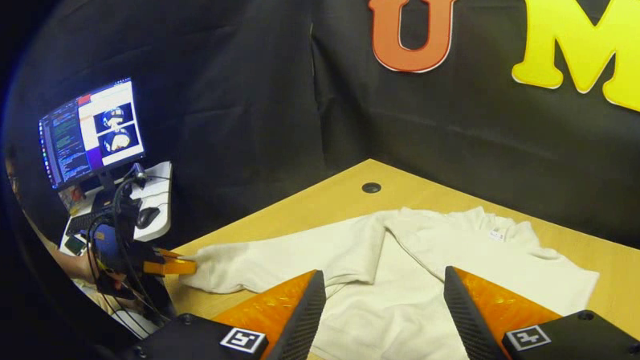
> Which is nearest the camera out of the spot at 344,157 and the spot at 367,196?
The spot at 367,196.
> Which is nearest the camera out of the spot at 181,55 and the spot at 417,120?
The spot at 417,120.
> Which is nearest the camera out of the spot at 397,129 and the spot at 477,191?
The spot at 477,191.
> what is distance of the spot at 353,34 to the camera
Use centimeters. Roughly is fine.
73 cm.
